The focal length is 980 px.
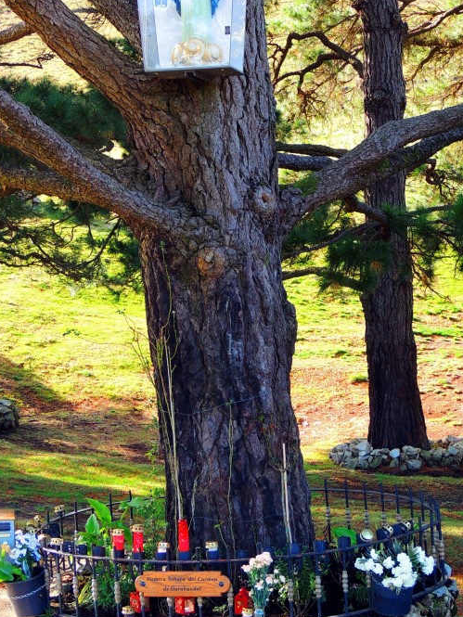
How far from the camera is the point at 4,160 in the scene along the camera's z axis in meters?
9.73

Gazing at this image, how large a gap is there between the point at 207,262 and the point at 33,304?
1677 centimetres

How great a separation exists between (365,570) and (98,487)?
625 centimetres

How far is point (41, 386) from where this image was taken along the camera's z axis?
58.1 ft

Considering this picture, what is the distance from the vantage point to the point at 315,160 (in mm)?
7183

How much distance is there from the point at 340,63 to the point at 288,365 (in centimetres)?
911

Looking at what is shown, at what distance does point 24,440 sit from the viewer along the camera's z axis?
562 inches

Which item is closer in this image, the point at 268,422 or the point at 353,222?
the point at 268,422

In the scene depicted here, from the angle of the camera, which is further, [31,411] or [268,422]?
[31,411]

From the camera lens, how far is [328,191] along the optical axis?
19.7 ft

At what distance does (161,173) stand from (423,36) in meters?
8.40

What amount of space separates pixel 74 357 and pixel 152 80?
13.9 meters

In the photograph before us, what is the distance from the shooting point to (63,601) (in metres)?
5.50

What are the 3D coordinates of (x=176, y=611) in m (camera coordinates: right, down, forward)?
(-0.28, 1.54, 5.08)

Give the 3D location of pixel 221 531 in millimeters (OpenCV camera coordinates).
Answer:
(-56, 1229, 5492)

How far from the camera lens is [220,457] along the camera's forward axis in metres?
5.51

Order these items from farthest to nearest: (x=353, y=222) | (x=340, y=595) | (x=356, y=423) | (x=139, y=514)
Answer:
(x=356, y=423) → (x=353, y=222) → (x=139, y=514) → (x=340, y=595)

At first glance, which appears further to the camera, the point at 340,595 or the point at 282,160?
the point at 282,160

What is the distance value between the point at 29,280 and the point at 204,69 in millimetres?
18996

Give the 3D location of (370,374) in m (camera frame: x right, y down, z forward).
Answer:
(1.76, 0.83, 12.43)

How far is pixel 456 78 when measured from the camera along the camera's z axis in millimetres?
13281

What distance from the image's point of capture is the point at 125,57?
5.77 meters

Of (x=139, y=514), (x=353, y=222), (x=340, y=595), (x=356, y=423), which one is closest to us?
(x=340, y=595)
